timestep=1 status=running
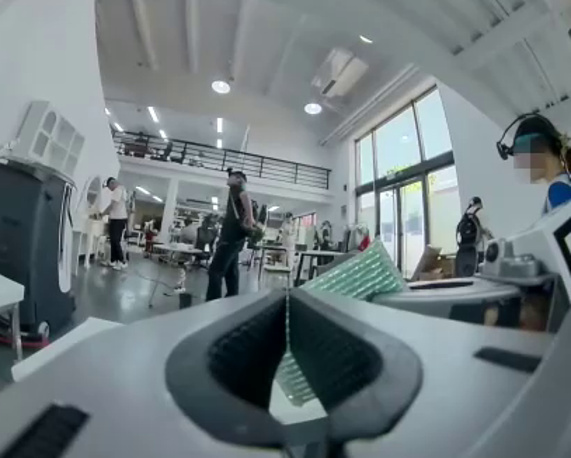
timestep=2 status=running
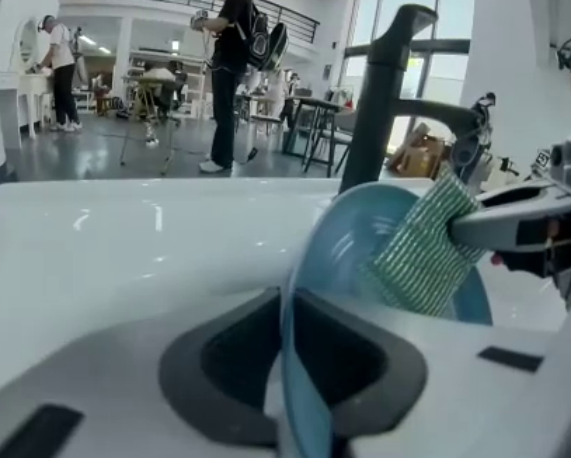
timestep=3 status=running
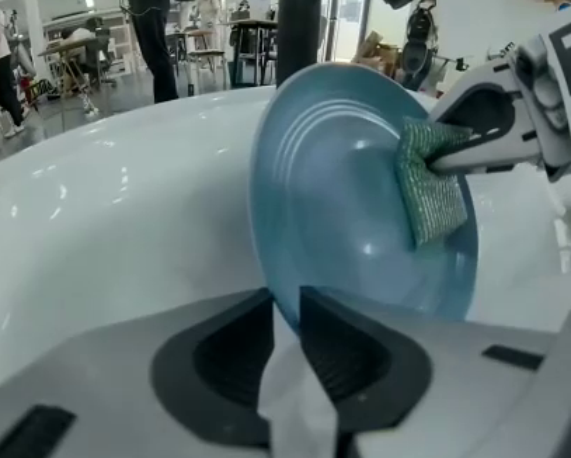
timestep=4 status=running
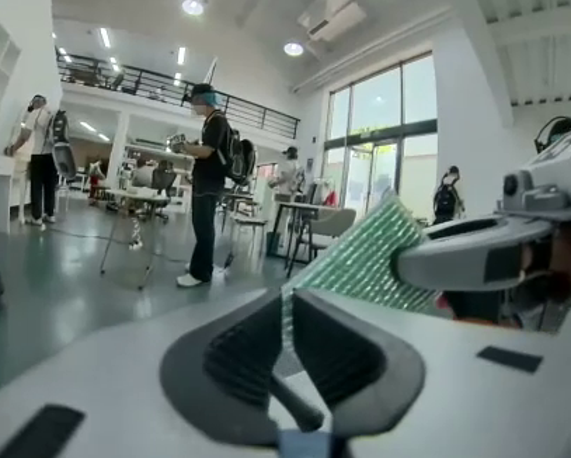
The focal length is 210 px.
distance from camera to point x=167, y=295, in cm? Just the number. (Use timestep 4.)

136

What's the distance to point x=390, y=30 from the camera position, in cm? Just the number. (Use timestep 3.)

237

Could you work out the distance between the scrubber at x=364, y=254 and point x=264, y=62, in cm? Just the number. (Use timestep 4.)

694

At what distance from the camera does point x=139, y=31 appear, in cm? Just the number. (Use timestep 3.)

76

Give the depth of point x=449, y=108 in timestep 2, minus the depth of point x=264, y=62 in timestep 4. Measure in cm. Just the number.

-487

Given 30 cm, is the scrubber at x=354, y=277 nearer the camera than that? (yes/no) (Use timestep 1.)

Yes

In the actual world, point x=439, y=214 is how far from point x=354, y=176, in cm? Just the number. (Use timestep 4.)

284

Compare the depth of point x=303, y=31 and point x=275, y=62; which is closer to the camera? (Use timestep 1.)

point x=303, y=31

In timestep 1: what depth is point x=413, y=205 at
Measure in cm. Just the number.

423

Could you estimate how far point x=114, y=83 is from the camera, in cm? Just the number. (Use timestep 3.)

228

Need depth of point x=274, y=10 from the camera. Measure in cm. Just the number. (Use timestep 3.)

308

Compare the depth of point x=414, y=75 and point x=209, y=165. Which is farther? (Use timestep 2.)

point x=414, y=75

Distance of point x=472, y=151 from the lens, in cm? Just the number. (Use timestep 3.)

13

